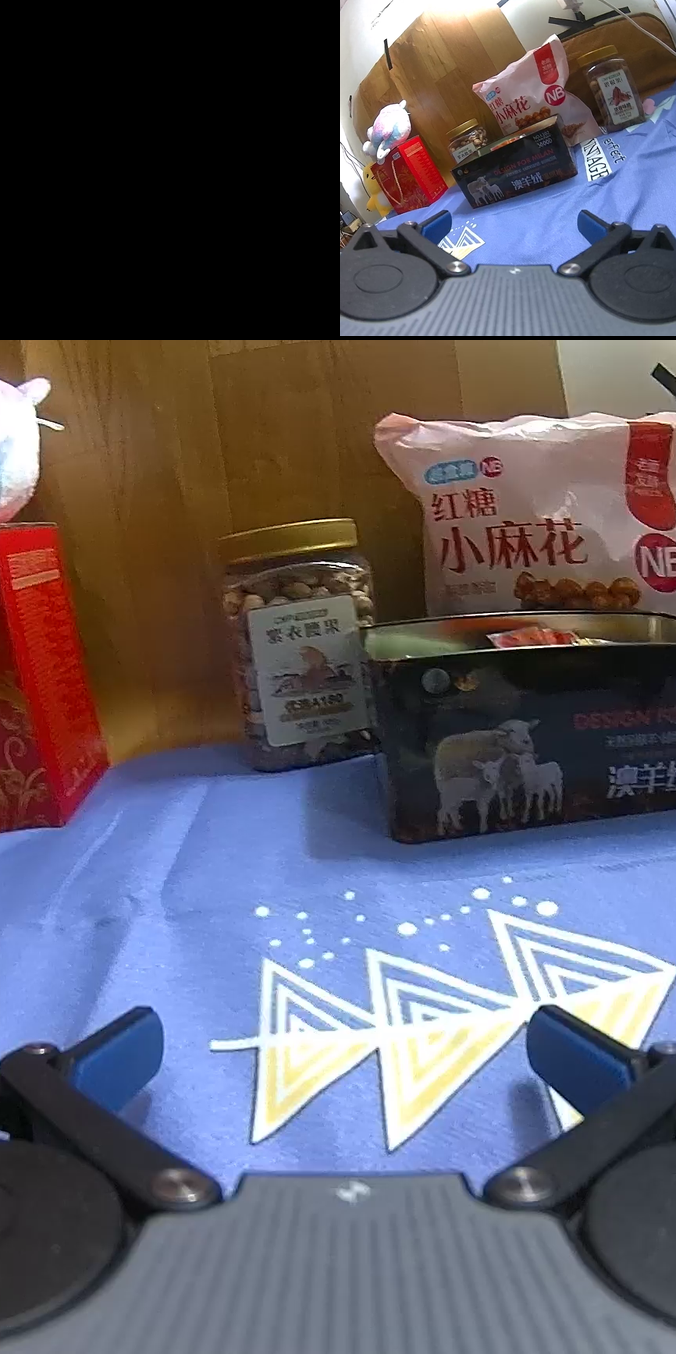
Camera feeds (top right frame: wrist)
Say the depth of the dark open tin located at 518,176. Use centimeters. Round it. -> 30
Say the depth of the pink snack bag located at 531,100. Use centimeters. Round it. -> 37
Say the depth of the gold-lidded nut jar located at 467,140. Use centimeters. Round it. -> 45
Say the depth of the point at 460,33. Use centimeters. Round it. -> 41
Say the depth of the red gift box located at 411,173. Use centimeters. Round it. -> 49
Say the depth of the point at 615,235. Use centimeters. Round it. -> 7
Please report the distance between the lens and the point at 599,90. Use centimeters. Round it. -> 31
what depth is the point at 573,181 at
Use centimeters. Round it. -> 26
